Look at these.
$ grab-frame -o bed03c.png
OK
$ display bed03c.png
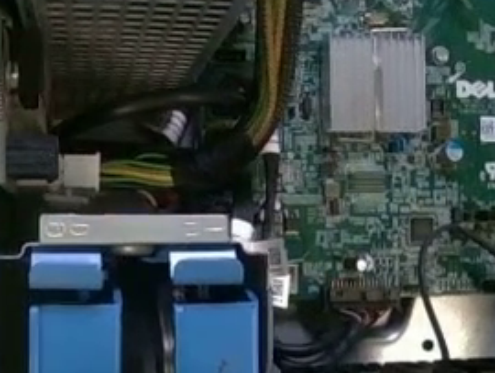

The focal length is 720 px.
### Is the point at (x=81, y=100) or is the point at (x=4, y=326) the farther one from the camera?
The point at (x=81, y=100).

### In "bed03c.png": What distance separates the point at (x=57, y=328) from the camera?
158 mm.

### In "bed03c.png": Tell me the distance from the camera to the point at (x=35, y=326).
156 mm.

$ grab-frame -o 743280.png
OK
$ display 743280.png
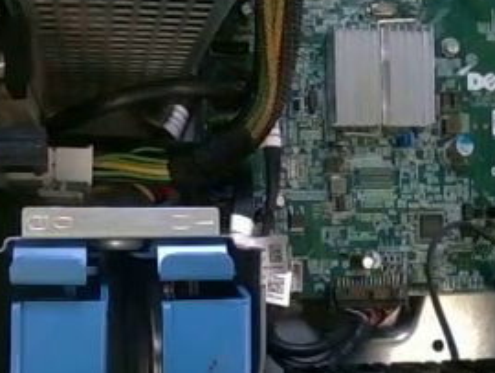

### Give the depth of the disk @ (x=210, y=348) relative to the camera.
159 mm.

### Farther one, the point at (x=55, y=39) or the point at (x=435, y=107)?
The point at (x=435, y=107).

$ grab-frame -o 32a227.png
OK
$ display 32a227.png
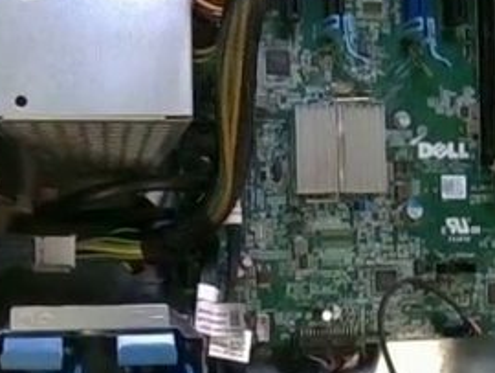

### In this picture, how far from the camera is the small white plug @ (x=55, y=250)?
244 mm.

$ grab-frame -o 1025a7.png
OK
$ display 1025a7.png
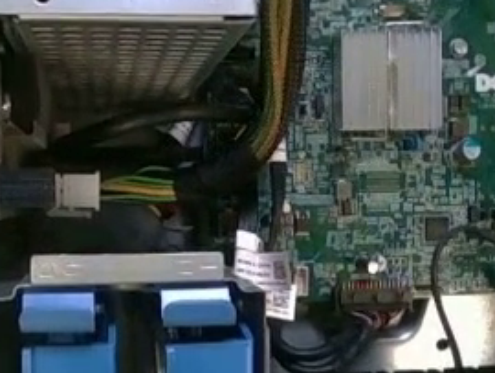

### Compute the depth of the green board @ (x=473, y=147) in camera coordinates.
315 mm.

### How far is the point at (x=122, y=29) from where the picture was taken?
163 mm.

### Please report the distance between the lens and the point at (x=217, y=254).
165 mm.

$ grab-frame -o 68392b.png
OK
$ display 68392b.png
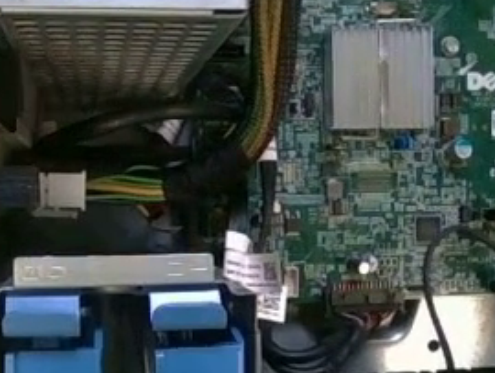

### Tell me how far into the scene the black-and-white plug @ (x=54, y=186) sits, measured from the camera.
202 mm.

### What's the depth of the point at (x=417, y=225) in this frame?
315 mm.

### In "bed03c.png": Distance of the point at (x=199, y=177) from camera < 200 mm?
Nope.

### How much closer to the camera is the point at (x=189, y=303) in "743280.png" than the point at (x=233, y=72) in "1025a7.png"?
121 mm.

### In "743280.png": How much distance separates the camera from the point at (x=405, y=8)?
323 mm.

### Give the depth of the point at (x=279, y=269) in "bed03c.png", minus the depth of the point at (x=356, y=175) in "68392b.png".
-59 mm.

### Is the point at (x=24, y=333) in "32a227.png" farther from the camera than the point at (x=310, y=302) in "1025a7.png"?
Nope.

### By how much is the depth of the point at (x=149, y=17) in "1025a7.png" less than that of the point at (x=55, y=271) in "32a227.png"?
95 mm.

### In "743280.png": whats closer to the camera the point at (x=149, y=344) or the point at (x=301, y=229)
The point at (x=149, y=344).

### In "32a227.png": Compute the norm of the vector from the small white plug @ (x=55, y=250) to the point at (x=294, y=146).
136 mm.

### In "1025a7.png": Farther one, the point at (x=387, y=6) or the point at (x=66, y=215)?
The point at (x=387, y=6).

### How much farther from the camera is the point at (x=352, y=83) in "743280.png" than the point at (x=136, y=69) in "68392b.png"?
97 mm.

